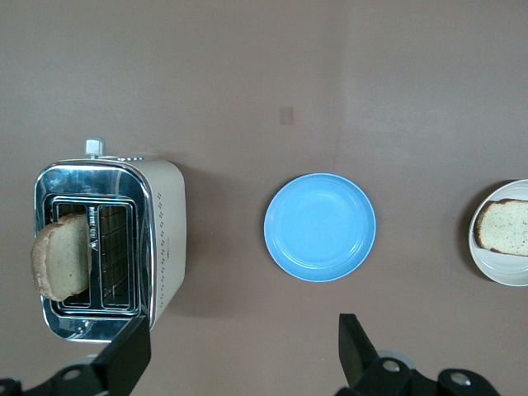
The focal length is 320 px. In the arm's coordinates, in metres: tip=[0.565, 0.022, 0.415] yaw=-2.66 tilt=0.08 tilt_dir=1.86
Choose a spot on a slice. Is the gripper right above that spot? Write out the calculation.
Slice: pixel (61, 257)
Where the gripper would land: (264, 197)
Offset right in the picture ≈ -0.246 m
Offset up in the picture ≈ -0.039 m
Picture right, in the arm's axes = (cos(yaw), sin(yaw)) = (cos(-2.66), sin(-2.66)) = (-0.886, -0.463)
Picture up, in the arm's axes = (-sin(yaw), cos(yaw)) = (0.463, -0.886)
Move = offset right * picture right + offset up * picture up = -0.246 * (-0.886, -0.463) + (-0.039) * (0.463, -0.886) = (0.200, 0.148) m
New position = tip + move = (0.565, 0.022) + (0.200, 0.148) = (0.765, 0.170) m
Length of the move = sqrt(0.200^2 + 0.148^2) = 0.249 m
Lined up (within 0.02 m)? 0.249 >= 0.02, so no
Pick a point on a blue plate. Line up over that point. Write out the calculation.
Blue plate: pixel (319, 222)
Where the gripper would land: (264, 197)
Offset right in the picture ≈ 0.100 m
Offset up in the picture ≈ -0.047 m
Picture right, in the arm's axes = (cos(yaw), sin(yaw)) = (cos(-2.66), sin(-2.66)) = (-0.886, -0.463)
Picture up, in the arm's axes = (-sin(yaw), cos(yaw)) = (0.463, -0.886)
Move = offset right * picture right + offset up * picture up = 0.100 * (-0.886, -0.463) + (-0.047) * (0.463, -0.886) = (-0.110, -0.005) m
New position = tip + move = (0.565, 0.022) + (-0.110, -0.005) = (0.455, 0.017) m
Length of the move = sqrt((-0.110)^2 + (-0.005)^2) = 0.110 m
Lined up before moving (within 0.02 m)? 0.110 >= 0.02, so no
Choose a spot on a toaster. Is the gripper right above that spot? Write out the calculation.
Toaster: pixel (130, 197)
Where the gripper would land: (264, 197)
Offset right in the picture ≈ -0.162 m
Offset up in the picture ≈ 0.032 m
Picture right, in the arm's axes = (cos(yaw), sin(yaw)) = (cos(-2.66), sin(-2.66)) = (-0.886, -0.463)
Picture up, in the arm's axes = (-sin(yaw), cos(yaw)) = (0.463, -0.886)
Move = offset right * picture right + offset up * picture up = -0.162 * (-0.886, -0.463) + 0.032 * (0.463, -0.886) = (0.158, 0.047) m
New position = tip + move = (0.565, 0.022) + (0.158, 0.047) = (0.723, 0.069) m
Length of the move = sqrt(0.158^2 + 0.047^2) = 0.165 m
Lined up (within 0.02 m)? 0.165 >= 0.02, so no
